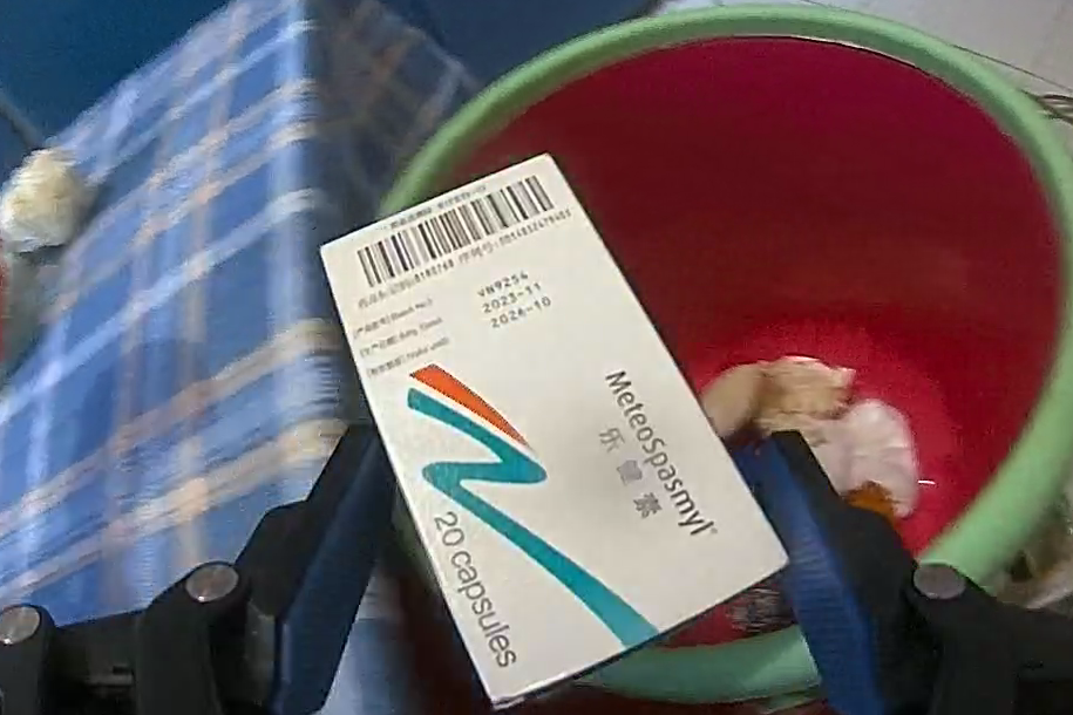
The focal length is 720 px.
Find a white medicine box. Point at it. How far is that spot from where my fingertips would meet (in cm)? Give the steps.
Where the fingertips would meet: pixel (582, 451), depth ≈ 12.9 cm
White medicine box: pixel (550, 419), depth ≈ 11.0 cm
Ahead = object depth - fingertip depth = 11.0 - 12.9 = -1.9 cm
Right of the fingertips ≈ -0.5 cm
Down from the fingertips ≈ -1.1 cm
Straight-line distance = sqrt(ahead^2 + right^2 + down^2) = sqrt((-1.9)^2 + (-0.5)^2 + (-1.1)^2) = 2.3 cm
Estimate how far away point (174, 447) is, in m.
0.21
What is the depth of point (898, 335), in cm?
36.1
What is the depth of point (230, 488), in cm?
18.8
